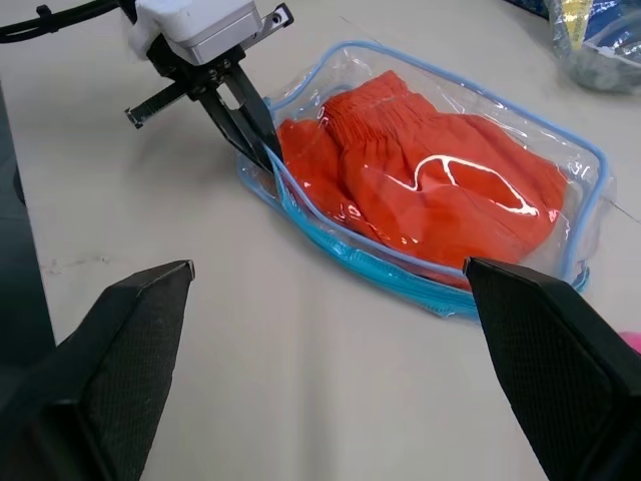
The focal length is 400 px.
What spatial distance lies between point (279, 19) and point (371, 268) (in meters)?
0.166

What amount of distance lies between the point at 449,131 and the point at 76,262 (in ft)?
0.898

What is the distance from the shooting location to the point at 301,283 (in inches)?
10.01

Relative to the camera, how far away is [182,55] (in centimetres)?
20.2

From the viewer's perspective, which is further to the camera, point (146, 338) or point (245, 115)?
point (245, 115)

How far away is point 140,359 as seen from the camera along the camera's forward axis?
0.226 feet

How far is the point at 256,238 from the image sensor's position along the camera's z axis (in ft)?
0.905

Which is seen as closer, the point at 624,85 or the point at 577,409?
the point at 577,409

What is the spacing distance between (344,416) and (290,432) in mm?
28

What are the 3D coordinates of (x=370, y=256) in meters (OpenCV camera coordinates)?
(0.034, 0.010, 0.242)

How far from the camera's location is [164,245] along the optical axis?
0.268 metres

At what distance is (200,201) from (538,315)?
258 millimetres

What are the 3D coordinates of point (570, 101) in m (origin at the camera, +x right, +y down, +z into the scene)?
(0.281, -0.151, 0.432)

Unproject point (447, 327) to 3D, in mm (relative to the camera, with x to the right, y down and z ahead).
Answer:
(79, 52, 236)

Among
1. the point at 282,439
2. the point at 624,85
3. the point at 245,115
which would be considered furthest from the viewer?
the point at 624,85

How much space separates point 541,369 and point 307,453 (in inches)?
6.00

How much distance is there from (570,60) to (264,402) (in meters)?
0.518

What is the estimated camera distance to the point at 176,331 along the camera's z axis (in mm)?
90

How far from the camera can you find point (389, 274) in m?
0.235

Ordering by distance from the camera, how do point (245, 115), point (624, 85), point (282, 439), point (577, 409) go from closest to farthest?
point (577, 409) < point (282, 439) < point (245, 115) < point (624, 85)

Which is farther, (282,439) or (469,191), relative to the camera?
(469,191)

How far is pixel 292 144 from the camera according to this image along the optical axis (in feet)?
0.933

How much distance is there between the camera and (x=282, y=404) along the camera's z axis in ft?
0.675
